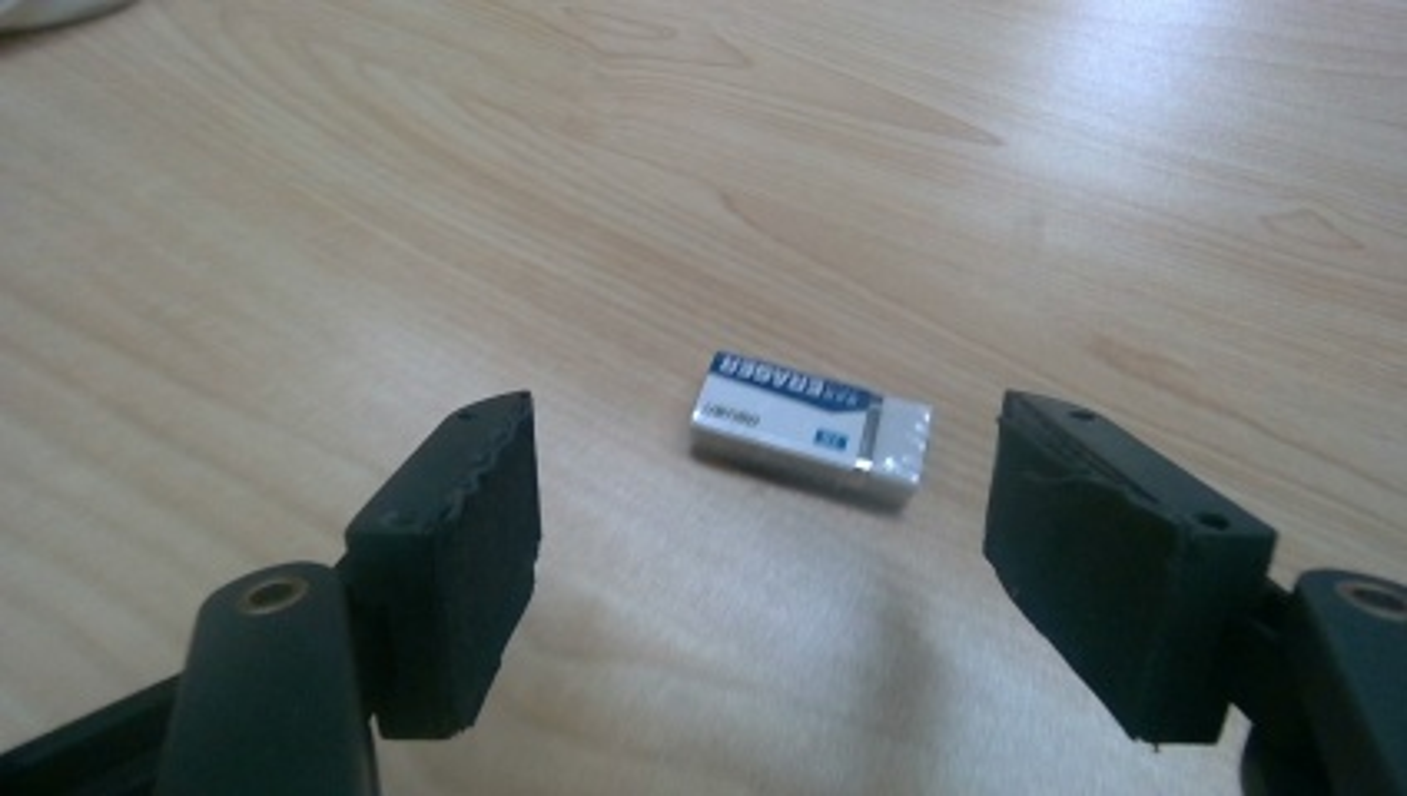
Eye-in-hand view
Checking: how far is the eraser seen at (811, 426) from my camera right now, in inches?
Its depth is about 5.3 inches.
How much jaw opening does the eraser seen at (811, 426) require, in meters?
The eraser seen at (811, 426): about 0.019 meters.
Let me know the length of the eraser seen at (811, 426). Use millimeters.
Estimated 42 millimeters.
